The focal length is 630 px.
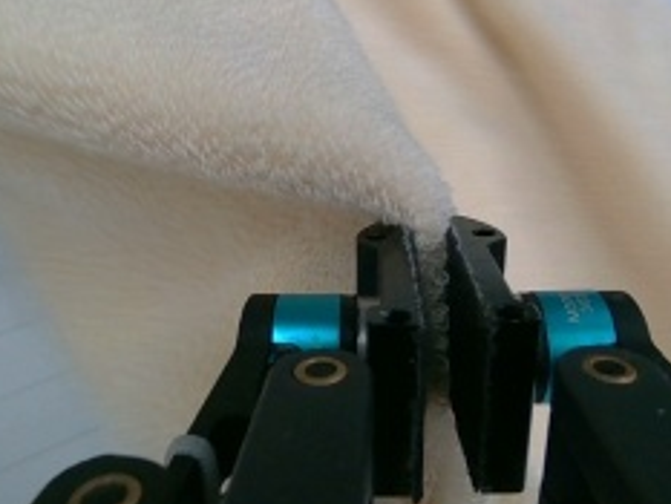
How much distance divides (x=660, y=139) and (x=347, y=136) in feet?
0.581

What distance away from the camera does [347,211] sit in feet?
0.518

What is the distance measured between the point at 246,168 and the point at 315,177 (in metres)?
0.018

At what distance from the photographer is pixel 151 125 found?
0.510ft

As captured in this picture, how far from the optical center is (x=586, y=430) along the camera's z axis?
0.063m

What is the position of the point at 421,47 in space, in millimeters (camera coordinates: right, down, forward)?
(38, -90, 274)

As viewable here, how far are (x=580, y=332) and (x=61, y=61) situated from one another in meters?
0.136

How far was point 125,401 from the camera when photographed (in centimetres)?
18.5

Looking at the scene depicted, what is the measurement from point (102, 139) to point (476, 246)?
10.1cm

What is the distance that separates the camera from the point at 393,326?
0.080 metres

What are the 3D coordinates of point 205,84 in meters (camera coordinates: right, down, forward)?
(-0.033, -0.043, 0.164)

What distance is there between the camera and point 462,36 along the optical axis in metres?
0.280

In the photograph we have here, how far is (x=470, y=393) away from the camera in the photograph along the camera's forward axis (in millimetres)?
88

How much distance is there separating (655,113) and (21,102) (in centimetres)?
25.0

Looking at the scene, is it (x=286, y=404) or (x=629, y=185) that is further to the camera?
(x=629, y=185)

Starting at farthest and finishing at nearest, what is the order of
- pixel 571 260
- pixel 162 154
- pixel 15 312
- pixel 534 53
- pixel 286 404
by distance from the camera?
pixel 534 53
pixel 571 260
pixel 15 312
pixel 162 154
pixel 286 404

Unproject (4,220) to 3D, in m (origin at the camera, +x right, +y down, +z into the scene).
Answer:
(-0.108, -0.010, 0.208)

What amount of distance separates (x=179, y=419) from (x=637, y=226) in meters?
0.184

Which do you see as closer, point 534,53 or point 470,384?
point 470,384

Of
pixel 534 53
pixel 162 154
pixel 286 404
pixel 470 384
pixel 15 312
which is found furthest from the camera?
pixel 534 53

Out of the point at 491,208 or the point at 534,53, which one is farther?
the point at 534,53

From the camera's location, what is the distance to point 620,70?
283 millimetres

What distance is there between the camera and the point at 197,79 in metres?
0.165
